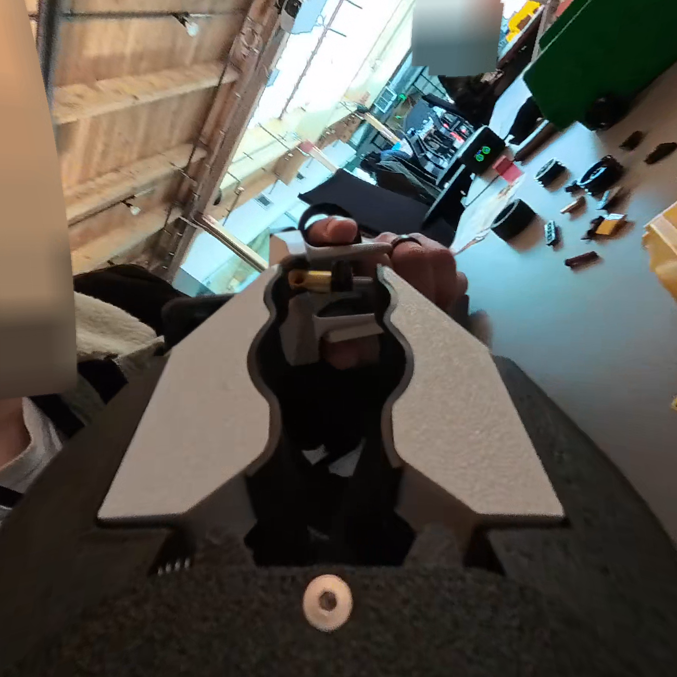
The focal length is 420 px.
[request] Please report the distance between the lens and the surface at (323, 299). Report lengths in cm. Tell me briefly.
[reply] 17.0 cm, roughly.
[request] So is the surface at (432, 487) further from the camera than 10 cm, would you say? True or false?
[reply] False
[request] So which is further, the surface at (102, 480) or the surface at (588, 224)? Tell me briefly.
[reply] The surface at (588, 224), I'd say.
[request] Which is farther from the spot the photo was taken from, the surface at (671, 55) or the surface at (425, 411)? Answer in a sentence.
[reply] The surface at (671, 55) is farther.
